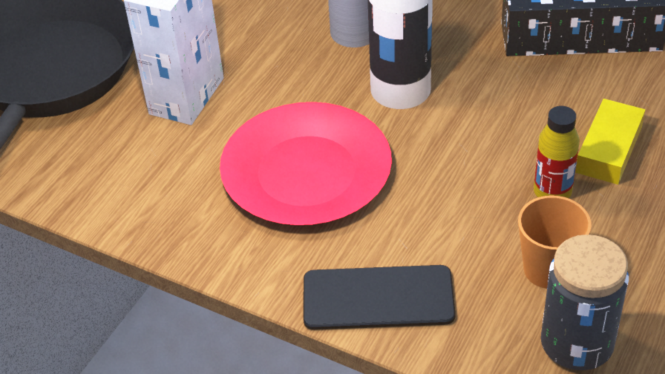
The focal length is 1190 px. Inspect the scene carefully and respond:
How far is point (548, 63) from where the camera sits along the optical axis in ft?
4.987

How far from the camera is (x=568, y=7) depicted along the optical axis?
147.7 centimetres

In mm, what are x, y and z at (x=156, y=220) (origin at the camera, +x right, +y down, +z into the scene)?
(-203, 38, 1367)

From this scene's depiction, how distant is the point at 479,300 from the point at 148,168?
43.5 centimetres

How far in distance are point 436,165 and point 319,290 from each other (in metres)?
0.233

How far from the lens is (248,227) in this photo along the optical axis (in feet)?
4.436

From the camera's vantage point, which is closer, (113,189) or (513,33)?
(113,189)

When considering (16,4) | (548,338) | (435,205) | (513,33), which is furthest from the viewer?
(16,4)

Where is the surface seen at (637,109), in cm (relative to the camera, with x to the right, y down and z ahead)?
(36.3, -9.2, 141.2)

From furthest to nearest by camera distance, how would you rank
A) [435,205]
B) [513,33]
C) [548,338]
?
1. [513,33]
2. [435,205]
3. [548,338]

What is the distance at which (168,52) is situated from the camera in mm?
1392

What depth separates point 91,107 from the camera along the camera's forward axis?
4.936 ft

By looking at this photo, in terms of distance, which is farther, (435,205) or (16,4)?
(16,4)

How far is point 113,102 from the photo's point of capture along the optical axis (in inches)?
59.38

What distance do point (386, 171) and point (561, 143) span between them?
0.207 metres

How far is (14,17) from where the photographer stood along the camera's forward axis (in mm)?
1605

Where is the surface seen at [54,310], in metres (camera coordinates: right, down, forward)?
(-0.493, 0.219, 2.104)

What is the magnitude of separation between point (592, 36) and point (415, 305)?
1.551 ft

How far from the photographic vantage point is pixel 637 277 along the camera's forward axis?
50.25 inches

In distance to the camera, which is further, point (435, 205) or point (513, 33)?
point (513, 33)

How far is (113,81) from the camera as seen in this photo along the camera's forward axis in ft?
4.946

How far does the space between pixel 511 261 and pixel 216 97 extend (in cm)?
44.6

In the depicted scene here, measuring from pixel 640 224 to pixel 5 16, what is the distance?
0.874m
